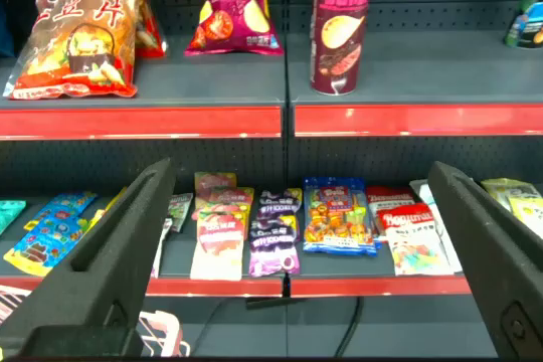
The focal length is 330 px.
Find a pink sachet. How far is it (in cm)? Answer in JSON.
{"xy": [222, 236], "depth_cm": 73.4}
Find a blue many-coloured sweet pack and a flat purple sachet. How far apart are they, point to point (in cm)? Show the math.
Blue many-coloured sweet pack: pixel (338, 216), depth: about 77.3 cm
Flat purple sachet: pixel (273, 234), depth: about 75.7 cm
Gap in the image plane: about 15.9 cm
Depth gap = 77.3 - 75.7 = 1.6 cm
Total distance = sqrt(gap in the image plane^2 + depth gap^2) = sqrt(15.9^2 + 1.6^2) = 16.0 cm
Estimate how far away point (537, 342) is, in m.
0.072
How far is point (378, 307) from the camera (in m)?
1.066
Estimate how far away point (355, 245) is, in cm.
71.2
